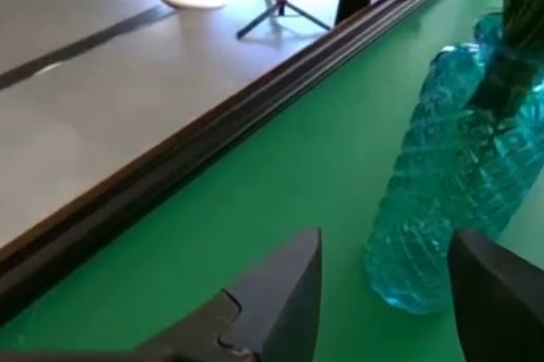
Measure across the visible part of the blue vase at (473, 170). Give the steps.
Physical size ≈ 4.8 cm
Edge pixels: (402, 143), (527, 191)
Size in the image = √((527 - 402)² + (191 - 143)²) = 134 px
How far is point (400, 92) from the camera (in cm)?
38.3
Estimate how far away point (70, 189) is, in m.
1.50
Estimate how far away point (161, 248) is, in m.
0.25
